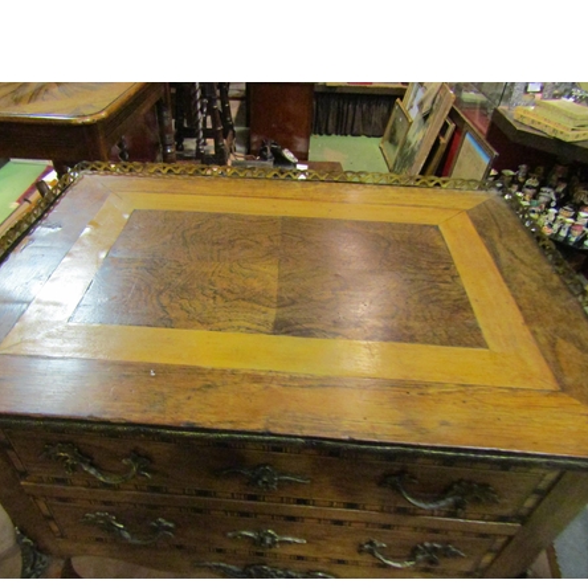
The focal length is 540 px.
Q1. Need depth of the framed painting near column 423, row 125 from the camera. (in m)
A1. 2.05

